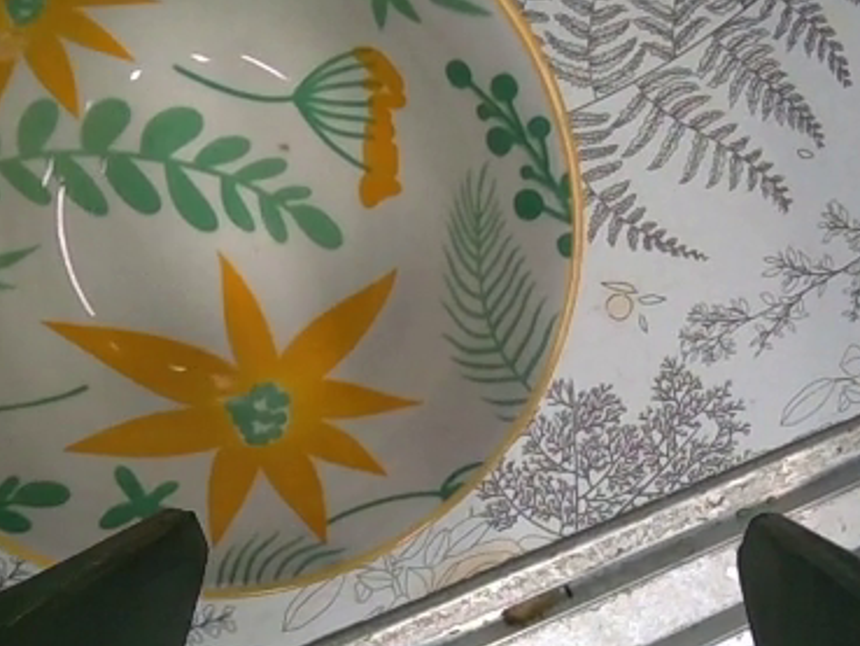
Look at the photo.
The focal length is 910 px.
- In the approach direction, what's the distance between the fingertips and the flower-painted bowl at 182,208, in mm? Just the number.
= 68
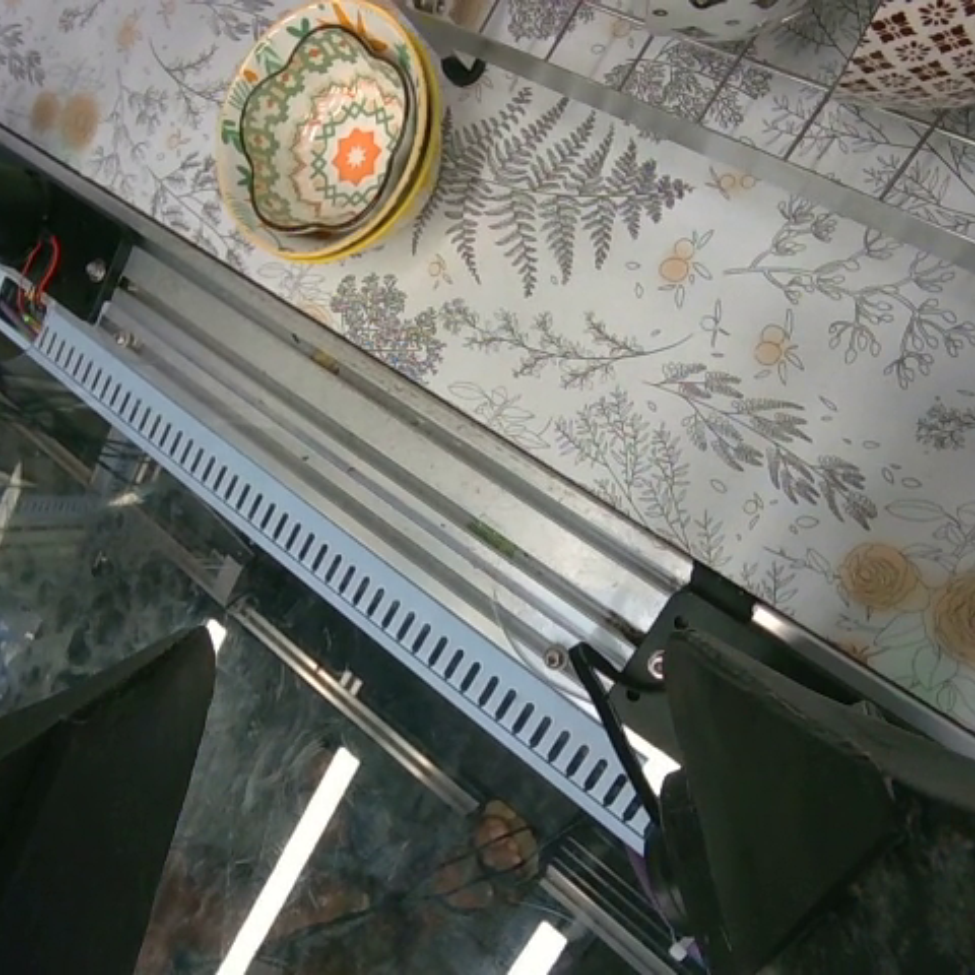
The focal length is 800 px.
- In the approach direction, what's the distance between the fingertips and the cream flower-painted bowl at 382,31, in mm? Just the number.
= 317
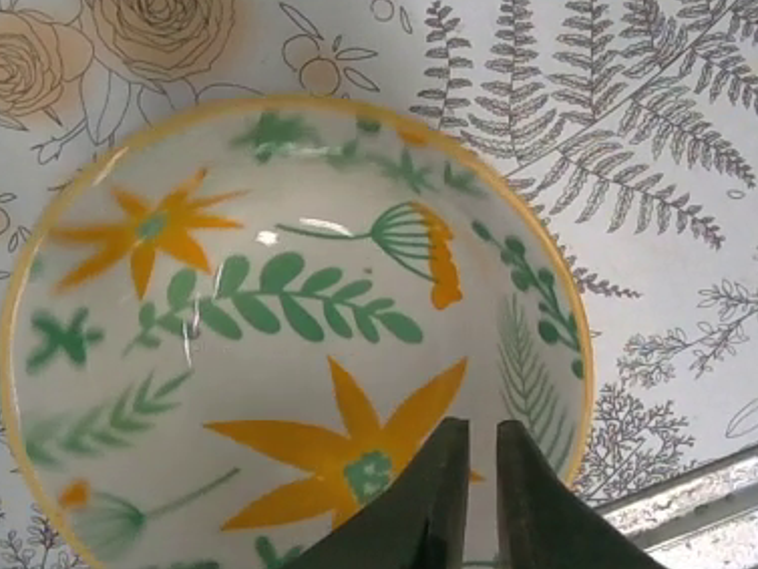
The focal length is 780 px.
- In the approach direction, what's the distance between the fingertips and the flowered bowl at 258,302, in mm? Just the number.
= 49
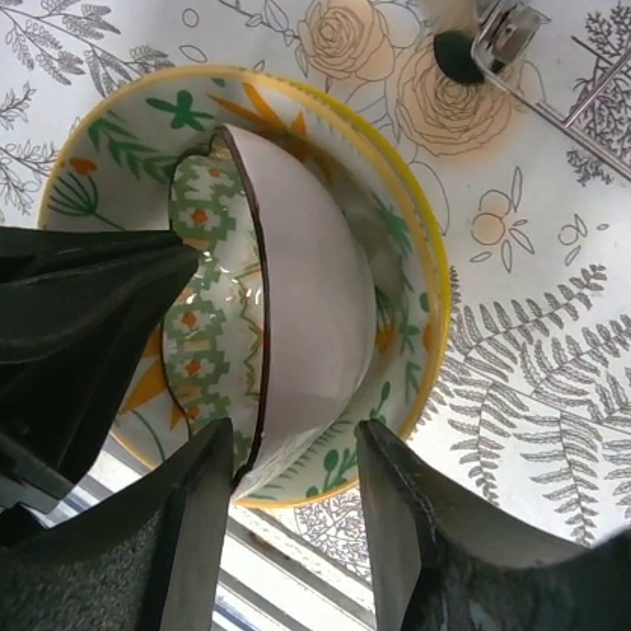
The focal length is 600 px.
- In the approach direction, what's the distance between the fingertips and the bowl at 123,152, in mm? Just the number.
= 69
